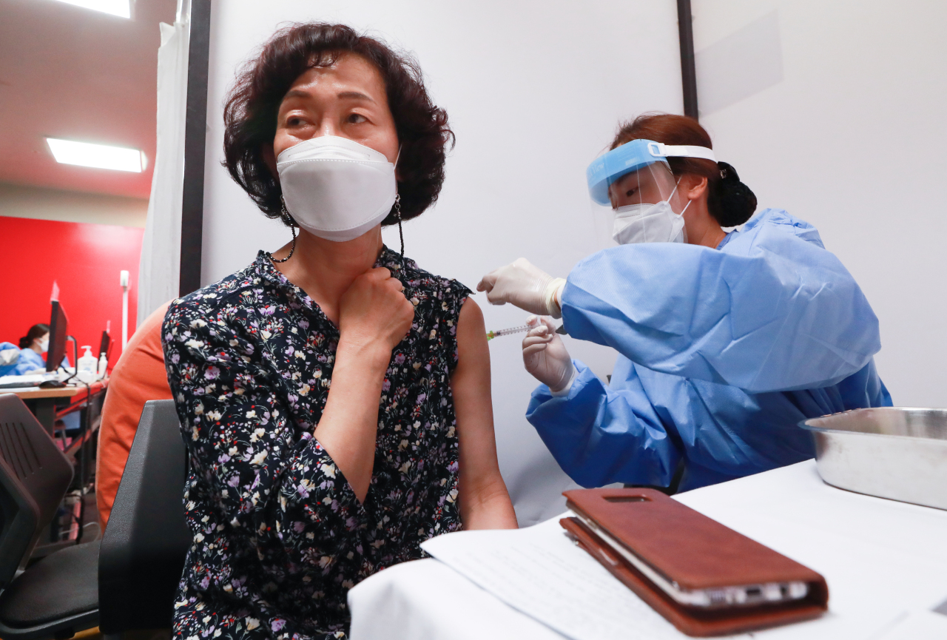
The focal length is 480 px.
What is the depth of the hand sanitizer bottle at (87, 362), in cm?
398.2
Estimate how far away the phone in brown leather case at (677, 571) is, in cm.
32.4
